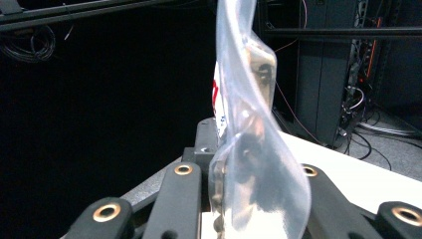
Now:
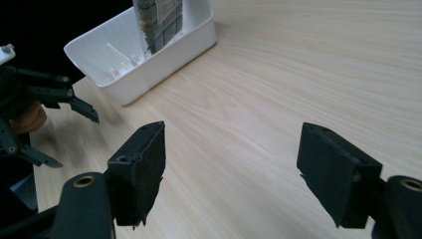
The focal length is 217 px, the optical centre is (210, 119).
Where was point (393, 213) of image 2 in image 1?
on the gripper
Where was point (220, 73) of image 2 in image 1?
out of view
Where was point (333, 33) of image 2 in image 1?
out of view
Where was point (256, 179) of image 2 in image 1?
out of view
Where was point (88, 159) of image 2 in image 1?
out of view
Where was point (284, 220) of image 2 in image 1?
out of view
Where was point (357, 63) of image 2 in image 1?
out of view
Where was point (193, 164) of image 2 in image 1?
out of view
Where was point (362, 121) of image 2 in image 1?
out of view
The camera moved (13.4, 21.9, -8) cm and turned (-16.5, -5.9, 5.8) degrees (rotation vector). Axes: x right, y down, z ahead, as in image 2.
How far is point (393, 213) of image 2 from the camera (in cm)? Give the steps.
Same point in image 1: it moves with the camera, so can't triangulate
Depth ≈ 5.5 cm
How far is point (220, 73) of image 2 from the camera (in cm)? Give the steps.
Same point in image 1: out of view, so can't triangulate
Depth ≈ 33.3 cm
